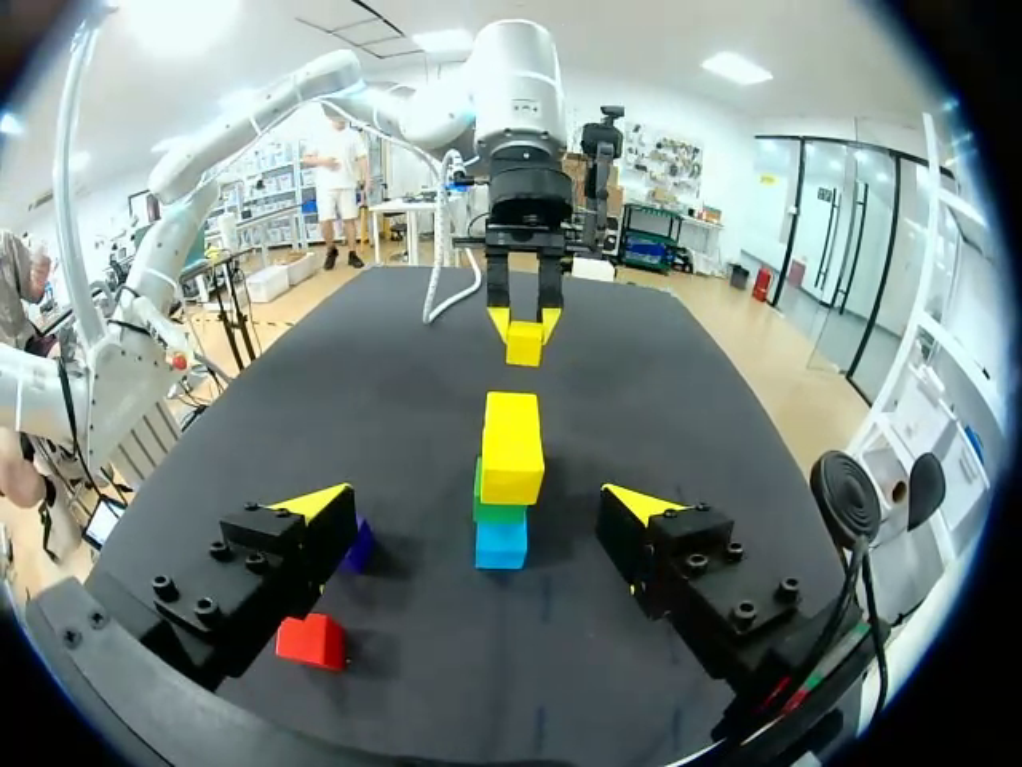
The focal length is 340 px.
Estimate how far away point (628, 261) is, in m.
3.651
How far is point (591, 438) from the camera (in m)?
0.295
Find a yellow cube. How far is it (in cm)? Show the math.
Position in the image: (522, 334)
Edge pixels: (524, 321), (524, 365)
Apparent size = 365 - 321 = 44 px
True size ≈ 4.0 cm
Depth = focal length * true size / apparent size = 340 * 4.0 / 44 = 30.9 cm
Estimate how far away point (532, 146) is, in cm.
26.8
